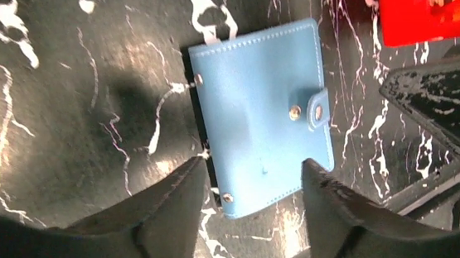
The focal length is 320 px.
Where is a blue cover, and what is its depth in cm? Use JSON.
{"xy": [259, 74], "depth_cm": 18.0}
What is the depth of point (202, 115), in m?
0.18
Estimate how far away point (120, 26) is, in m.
0.16
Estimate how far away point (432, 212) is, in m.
0.33
